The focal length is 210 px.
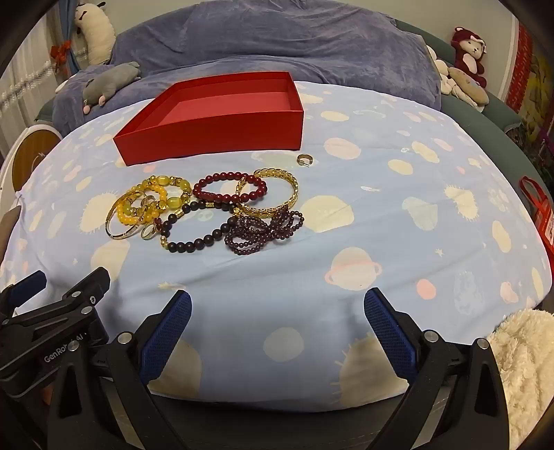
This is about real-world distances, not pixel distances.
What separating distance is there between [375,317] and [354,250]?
2.69 inches

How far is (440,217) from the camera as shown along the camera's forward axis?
179 mm

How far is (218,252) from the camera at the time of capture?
15.9cm

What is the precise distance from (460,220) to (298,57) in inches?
48.86

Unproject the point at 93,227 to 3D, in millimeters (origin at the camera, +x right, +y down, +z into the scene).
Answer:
(-205, -7, 173)

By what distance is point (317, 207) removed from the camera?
186 mm

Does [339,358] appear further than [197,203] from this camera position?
No

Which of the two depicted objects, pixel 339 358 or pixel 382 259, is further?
pixel 382 259

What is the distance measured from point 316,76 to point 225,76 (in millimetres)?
624

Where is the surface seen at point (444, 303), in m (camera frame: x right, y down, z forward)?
(0.134, 0.056, 0.128)

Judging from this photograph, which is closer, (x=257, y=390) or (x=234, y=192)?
(x=257, y=390)

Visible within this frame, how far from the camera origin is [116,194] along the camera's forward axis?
7.94 inches

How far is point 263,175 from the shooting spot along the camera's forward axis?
0.694ft

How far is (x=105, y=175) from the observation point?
0.747ft

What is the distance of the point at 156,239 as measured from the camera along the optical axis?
0.166 m

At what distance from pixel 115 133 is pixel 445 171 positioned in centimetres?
60.2

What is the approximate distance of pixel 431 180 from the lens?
21.9 centimetres

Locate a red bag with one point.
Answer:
[540,211]
